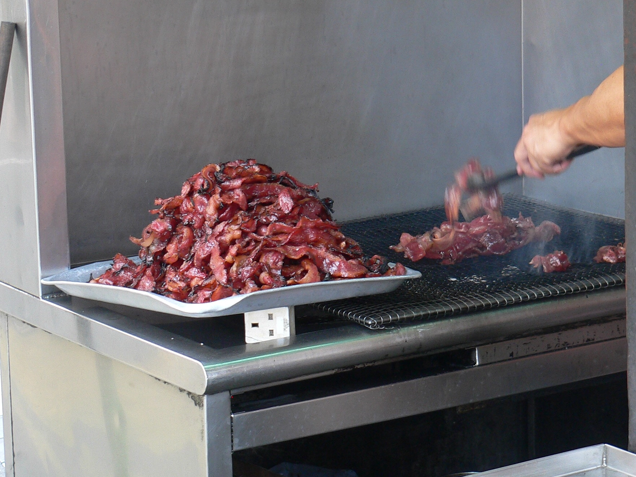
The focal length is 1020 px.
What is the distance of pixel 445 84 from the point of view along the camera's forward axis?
3488 mm

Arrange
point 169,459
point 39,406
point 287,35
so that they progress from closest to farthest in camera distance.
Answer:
point 169,459, point 39,406, point 287,35

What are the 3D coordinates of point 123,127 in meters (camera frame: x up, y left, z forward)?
(0.31, 0.54, 2.82)

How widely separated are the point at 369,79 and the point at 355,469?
1247 mm

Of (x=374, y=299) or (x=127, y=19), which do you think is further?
(x=127, y=19)

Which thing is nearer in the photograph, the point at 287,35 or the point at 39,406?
the point at 39,406

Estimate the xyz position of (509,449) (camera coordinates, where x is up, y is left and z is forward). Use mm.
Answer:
(-730, -663, 3496)

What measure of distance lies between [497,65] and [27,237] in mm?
1837

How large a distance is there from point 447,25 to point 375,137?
0.48 m

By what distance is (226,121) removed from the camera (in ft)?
9.89

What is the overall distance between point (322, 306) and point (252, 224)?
0.26 meters

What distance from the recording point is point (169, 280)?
7.25 ft

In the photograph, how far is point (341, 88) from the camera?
3261mm

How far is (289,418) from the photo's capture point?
2.04 meters

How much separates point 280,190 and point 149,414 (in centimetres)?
59

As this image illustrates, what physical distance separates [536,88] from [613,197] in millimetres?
516

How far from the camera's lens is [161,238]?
7.79 feet

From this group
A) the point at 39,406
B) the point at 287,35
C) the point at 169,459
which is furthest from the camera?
the point at 287,35

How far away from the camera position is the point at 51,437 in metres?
2.57

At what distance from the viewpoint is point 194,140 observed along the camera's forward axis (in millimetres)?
2957

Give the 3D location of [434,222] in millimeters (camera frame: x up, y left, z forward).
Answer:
(51, -372, 3237)

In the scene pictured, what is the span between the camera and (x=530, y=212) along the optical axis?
11.0ft
